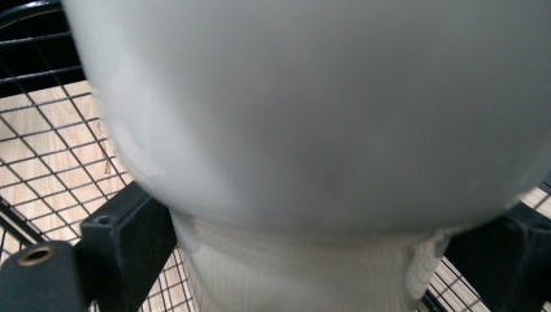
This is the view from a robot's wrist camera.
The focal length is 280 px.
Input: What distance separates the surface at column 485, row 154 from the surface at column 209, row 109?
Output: 5.2 centimetres.
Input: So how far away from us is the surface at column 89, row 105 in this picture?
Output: 34.0 centimetres.
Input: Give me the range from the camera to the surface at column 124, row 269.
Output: 6.1 centimetres.
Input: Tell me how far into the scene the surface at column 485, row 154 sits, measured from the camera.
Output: 5.3 centimetres.
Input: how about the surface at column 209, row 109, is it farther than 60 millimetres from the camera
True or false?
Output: False.
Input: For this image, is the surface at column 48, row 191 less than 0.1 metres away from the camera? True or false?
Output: False.
